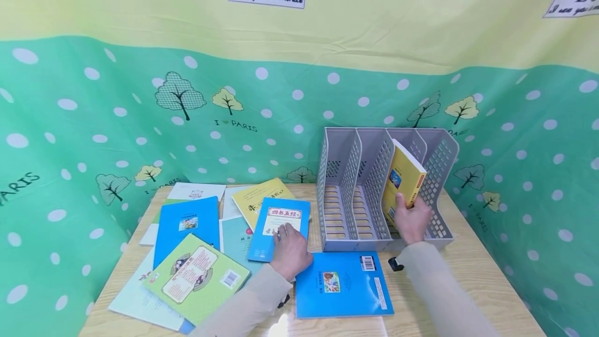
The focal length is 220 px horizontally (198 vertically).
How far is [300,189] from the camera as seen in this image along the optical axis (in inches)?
29.53

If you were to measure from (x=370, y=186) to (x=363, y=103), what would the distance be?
29.5 centimetres

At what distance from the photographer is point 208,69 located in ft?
1.548

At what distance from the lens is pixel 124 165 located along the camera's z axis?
616 mm

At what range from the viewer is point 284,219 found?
62.6cm

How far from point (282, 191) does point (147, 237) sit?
39.5cm

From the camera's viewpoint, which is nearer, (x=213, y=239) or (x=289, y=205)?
(x=213, y=239)

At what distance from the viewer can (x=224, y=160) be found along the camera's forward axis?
26.53 inches

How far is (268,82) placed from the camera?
0.483m

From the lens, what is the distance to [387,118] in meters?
0.560

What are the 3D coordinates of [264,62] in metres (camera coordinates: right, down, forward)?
(-0.080, -0.244, 0.451)

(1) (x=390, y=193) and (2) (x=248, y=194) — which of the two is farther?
(2) (x=248, y=194)

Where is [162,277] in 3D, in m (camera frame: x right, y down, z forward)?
(-0.323, 0.278, 0.501)

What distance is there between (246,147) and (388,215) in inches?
18.26

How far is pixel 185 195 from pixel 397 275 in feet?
2.196

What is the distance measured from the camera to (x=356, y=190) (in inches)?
29.27

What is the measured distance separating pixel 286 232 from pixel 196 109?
1.344 ft

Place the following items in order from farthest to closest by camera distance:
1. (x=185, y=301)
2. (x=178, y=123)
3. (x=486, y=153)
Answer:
(x=486, y=153) > (x=178, y=123) > (x=185, y=301)

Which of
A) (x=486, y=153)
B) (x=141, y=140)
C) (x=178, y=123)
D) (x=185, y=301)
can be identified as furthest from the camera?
(x=486, y=153)

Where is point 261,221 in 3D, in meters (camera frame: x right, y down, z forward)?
(-0.118, 0.165, 0.616)

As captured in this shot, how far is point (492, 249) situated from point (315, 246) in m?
0.545

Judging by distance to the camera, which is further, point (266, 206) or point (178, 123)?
point (266, 206)

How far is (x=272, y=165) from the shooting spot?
689mm
